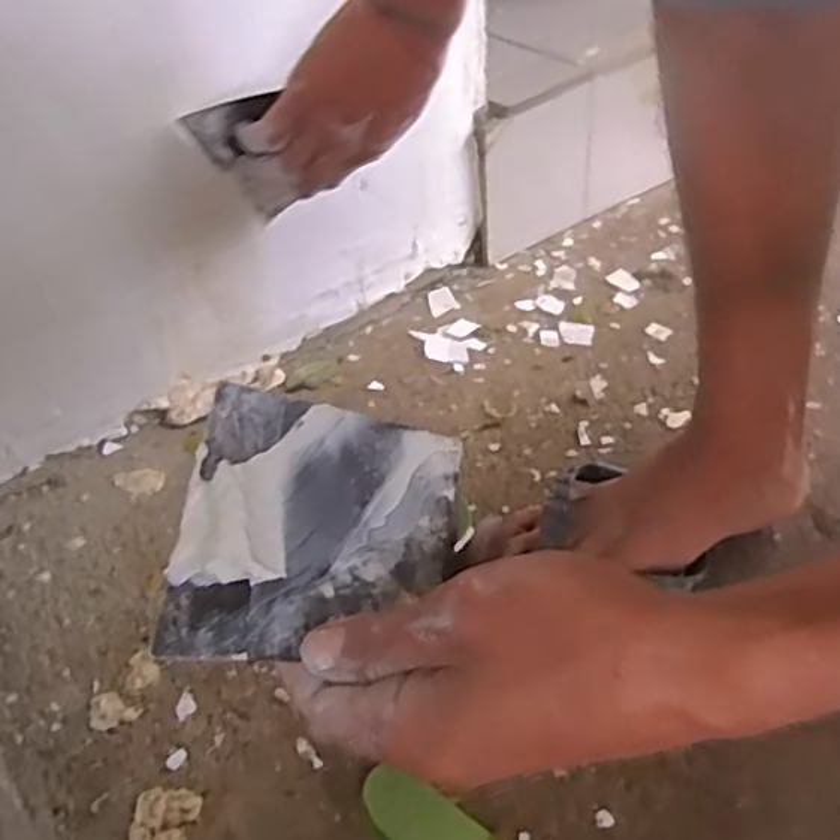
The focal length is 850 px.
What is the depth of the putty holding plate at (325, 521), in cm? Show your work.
Endpoints: (178, 527), (458, 527)
Actual size: about 9.5 cm
Size in the image = 458 - 178 = 280 px
Depth = focal length * actual size / size in the image = 850 * 9.5 / 280 = 28.8 cm
